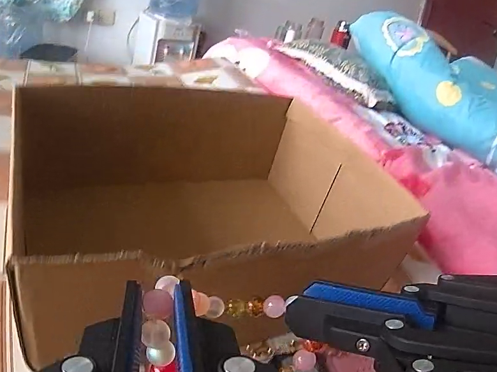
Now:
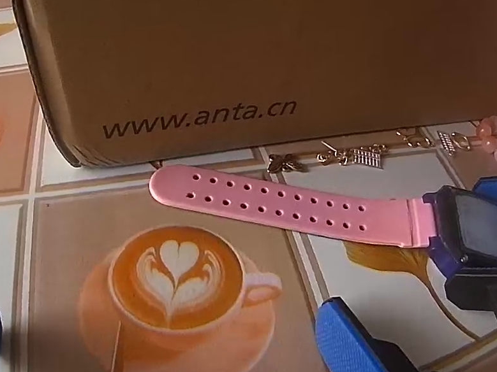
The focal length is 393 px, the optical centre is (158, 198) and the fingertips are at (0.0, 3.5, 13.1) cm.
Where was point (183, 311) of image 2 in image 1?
out of view
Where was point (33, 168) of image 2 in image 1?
out of view
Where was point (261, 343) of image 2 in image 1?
out of view
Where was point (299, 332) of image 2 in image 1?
out of view
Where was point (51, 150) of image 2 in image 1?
[18, 358]
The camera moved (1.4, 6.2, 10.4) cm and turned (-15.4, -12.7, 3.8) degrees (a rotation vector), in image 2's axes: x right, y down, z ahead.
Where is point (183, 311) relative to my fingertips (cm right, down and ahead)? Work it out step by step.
Match in image 1: out of view, so can't triangulate
Estimated depth ≈ 11.9 cm
Right of the camera = (x − centre x) × depth / focal length = (183 − 158) × 11.9 / 393 = 0.8 cm
Down from the camera = (y − centre y) × depth / focal length = (311 − 198) × 11.9 / 393 = 3.4 cm
From the fingertips = (right, down, depth) − fingertips = (0.8, 3.4, 11.9) − (0.0, 3.5, 13.1) = (0.8, -0.1, -1.2) cm
Between the fingers? yes
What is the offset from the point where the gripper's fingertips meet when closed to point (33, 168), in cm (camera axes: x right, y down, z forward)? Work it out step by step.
Match in image 1: out of view, so can't triangulate
Estimated depth ≈ 15.2 cm
Right of the camera ≈ -5.0 cm
Down from the camera ≈ -1.2 cm
From the fingertips = (right, down, depth) − fingertips = (-5.0, -1.2, 15.2) − (0.0, 3.5, 13.1) = (-5.0, -4.7, 2.1) cm
Between the fingers? no
